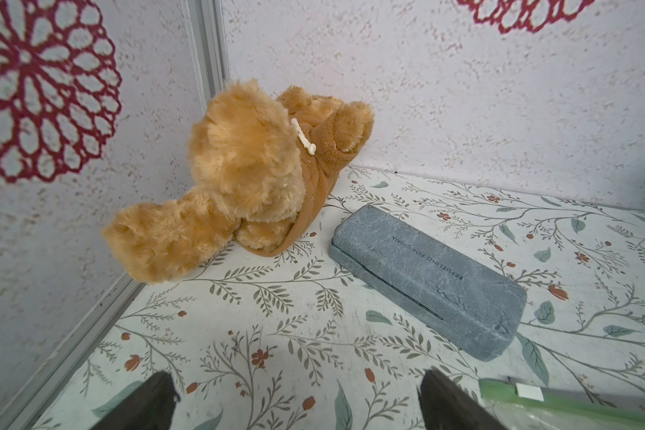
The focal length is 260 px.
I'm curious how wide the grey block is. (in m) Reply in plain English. It's about 0.069 meters across.
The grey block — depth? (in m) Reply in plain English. I'd say 0.207 meters.
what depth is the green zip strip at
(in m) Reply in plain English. The camera is 0.190 meters from the green zip strip.
